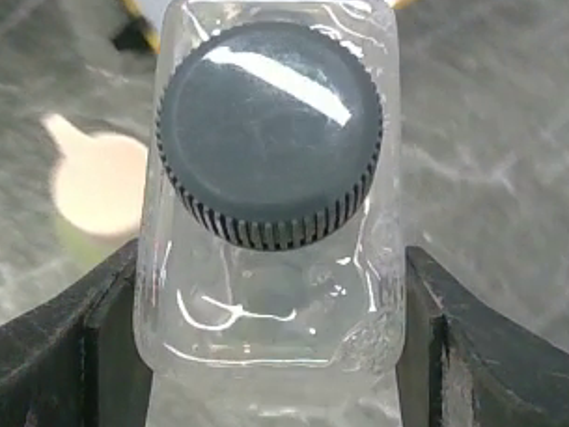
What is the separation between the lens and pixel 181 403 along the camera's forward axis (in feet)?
1.58

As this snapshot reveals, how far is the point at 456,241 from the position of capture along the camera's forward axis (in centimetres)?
53.3

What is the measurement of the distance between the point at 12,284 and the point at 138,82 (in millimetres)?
166

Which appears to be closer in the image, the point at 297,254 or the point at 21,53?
the point at 297,254

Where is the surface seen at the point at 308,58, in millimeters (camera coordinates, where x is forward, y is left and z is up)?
(115, -4, 25)

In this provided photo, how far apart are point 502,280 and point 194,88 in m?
0.45

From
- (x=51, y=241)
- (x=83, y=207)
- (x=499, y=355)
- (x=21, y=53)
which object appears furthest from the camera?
(x=21, y=53)

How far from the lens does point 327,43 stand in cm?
11.7

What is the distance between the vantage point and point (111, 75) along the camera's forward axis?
535 millimetres

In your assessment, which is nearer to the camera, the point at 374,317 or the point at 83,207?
the point at 374,317

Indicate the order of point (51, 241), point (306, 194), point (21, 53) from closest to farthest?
point (306, 194) < point (51, 241) < point (21, 53)

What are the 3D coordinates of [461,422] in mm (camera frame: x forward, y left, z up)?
(94, -23, -26)

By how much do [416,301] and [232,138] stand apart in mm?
43

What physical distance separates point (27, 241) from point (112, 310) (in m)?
0.42

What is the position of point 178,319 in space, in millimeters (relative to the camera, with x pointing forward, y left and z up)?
(125, 18, -18)

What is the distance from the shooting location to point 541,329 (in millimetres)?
524

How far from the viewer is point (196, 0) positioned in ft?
0.46

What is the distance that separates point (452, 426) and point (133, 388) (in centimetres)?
5.4

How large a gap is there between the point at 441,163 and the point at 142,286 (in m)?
0.45

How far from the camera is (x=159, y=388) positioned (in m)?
0.48

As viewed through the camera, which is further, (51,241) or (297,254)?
(51,241)

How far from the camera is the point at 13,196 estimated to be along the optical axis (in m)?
0.51

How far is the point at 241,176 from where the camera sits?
0.360ft
